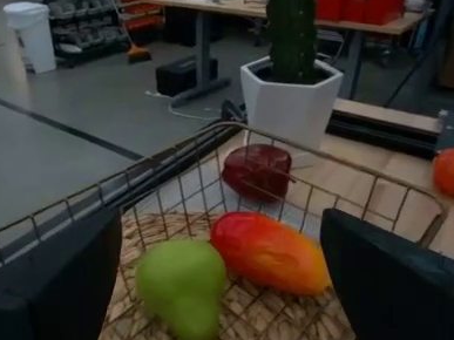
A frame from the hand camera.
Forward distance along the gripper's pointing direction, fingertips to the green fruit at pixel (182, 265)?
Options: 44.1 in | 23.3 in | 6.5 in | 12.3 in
6.5 in
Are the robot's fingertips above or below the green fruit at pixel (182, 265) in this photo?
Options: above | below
above
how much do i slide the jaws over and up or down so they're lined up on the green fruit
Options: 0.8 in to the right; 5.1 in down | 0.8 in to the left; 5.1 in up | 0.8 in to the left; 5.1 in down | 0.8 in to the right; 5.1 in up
0.8 in to the left; 5.1 in down
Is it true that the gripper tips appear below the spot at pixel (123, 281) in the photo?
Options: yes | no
no
